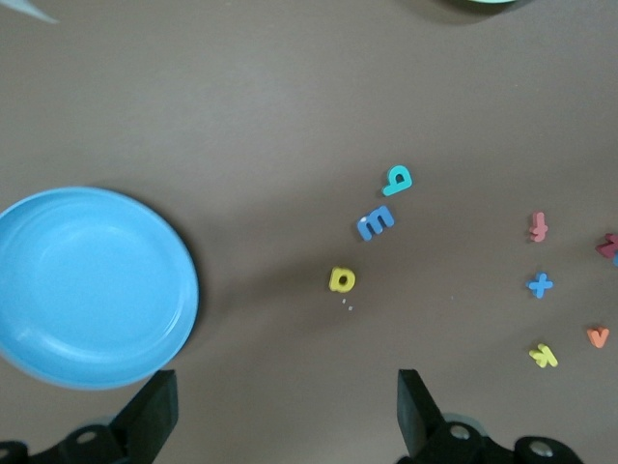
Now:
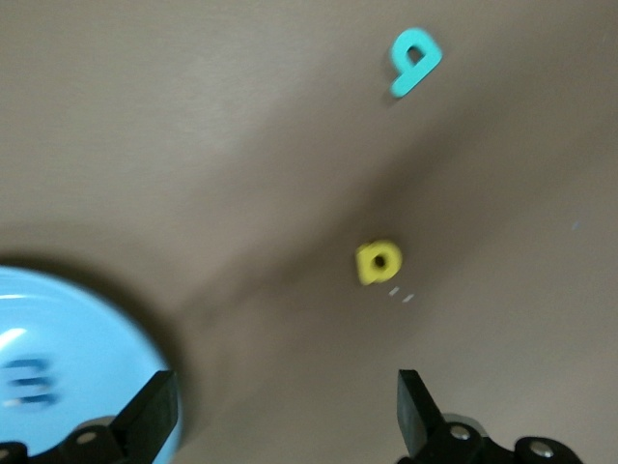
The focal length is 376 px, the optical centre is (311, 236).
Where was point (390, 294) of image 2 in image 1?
[342, 301]
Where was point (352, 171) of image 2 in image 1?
[347, 224]
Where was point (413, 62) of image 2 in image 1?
[397, 181]
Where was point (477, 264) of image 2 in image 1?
[394, 301]
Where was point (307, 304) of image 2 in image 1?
[292, 290]
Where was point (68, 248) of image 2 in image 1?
[168, 204]
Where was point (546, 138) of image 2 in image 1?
[449, 245]
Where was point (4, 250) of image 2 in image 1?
[129, 191]
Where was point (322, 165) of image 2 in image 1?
[332, 214]
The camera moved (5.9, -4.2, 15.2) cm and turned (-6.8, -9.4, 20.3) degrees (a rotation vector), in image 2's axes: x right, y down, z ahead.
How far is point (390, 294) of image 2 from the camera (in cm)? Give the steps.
Same point in image 1: (342, 301)
Lens distortion: small
Corrected for the turn = (342, 301) rotated by (6.8, 9.4, -20.3) degrees = (417, 232)
Parallax in y = 232 - 294 = -62 px
Pixels from centre = 232 - 236 = -4 px
Depth = (focal length * move down - pixels from centre * move ahead) / parallax = (376 * (-4.2) - (-4) * 15.2) / (-62) = (-1579.2 - (-60.8)) / (-62) = -1518.4 / (-62) = 24.5 cm
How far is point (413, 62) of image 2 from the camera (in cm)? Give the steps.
Same point in image 1: (397, 181)
Lens distortion: small
Corrected for the turn = (397, 181) rotated by (6.8, 9.4, -20.3) degrees = (432, 91)
Parallax in y = 91 - 62 = 29 px
Pixels from centre = 91 - 236 = -145 px
Depth = (focal length * move down - pixels from centre * move ahead) / parallax = (376 * (-4.2) - (-145) * 15.2) / 29 = (-1579.2 - (-2204)) / 29 = 624.8 / 29 = 21.5 cm
